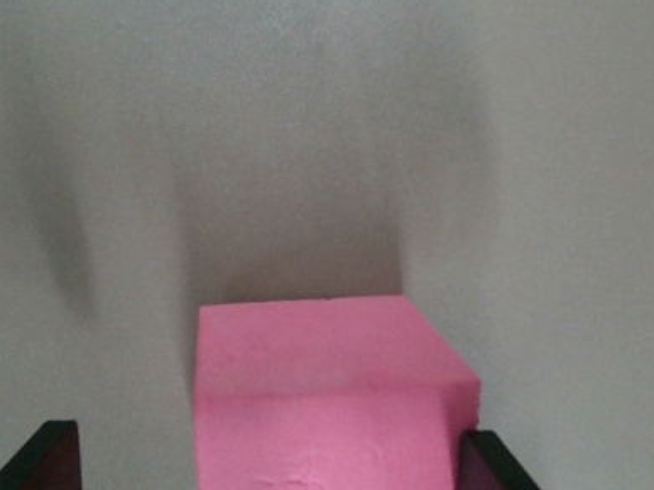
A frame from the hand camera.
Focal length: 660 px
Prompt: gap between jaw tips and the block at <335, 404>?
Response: About 1.6 inches.

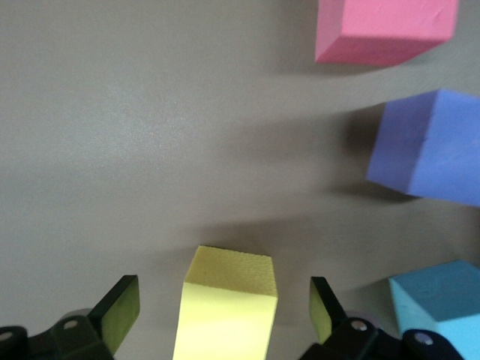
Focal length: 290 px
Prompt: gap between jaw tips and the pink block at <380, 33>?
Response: About 6.5 inches.

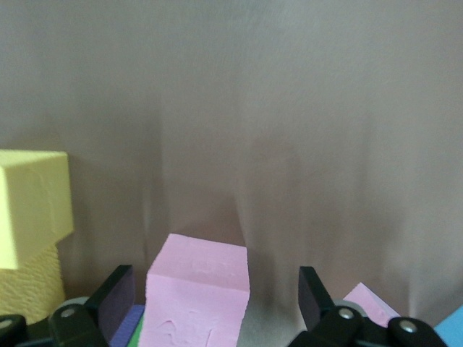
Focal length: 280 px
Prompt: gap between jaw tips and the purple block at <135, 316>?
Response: About 4.2 inches.

